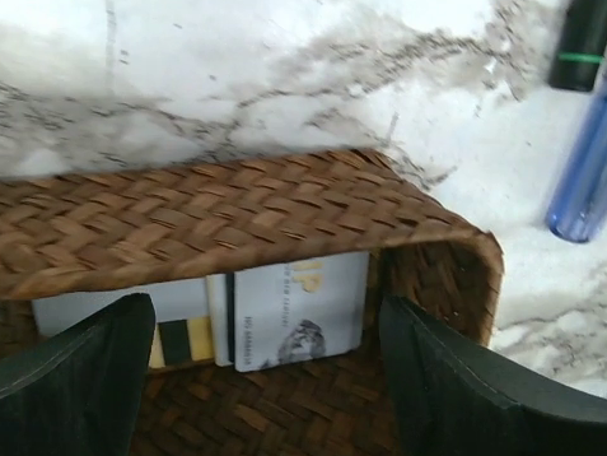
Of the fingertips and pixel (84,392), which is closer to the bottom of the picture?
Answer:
pixel (84,392)
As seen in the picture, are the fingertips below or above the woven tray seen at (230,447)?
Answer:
above
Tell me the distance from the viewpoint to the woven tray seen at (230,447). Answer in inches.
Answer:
7.3 inches
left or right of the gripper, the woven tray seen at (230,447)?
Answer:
left
